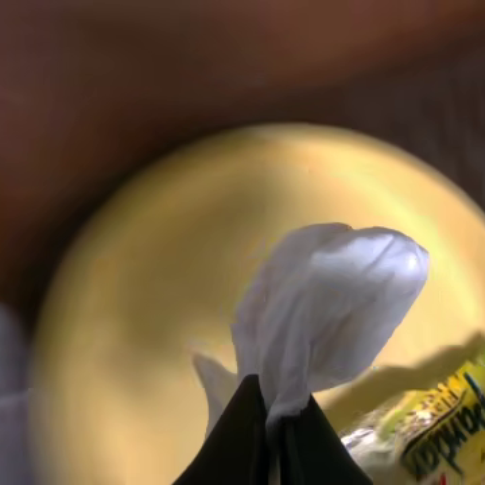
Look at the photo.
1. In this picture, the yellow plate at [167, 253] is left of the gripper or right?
Left
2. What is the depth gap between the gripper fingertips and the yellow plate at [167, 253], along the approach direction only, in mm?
86 millimetres
